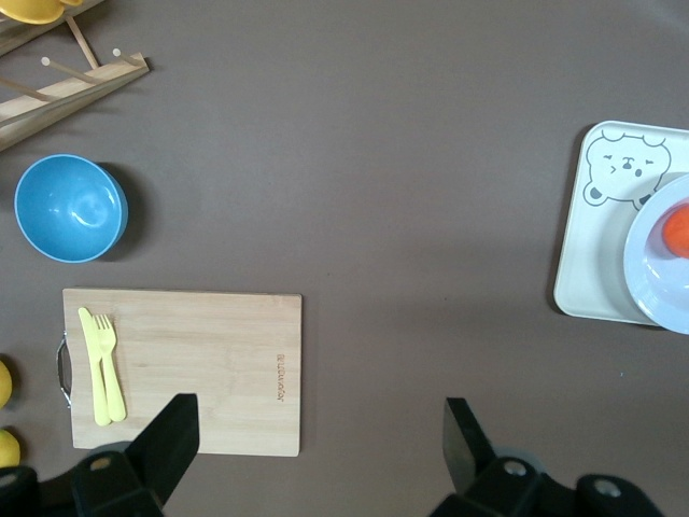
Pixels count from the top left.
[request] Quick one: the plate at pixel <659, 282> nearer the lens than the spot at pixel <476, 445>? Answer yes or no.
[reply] no
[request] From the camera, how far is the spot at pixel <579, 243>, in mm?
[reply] 574
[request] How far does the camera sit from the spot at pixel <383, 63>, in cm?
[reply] 54.6
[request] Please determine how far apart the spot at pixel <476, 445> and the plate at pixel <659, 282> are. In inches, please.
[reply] 24.2
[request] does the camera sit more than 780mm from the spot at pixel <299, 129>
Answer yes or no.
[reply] no
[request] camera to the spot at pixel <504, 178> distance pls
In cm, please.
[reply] 56.6
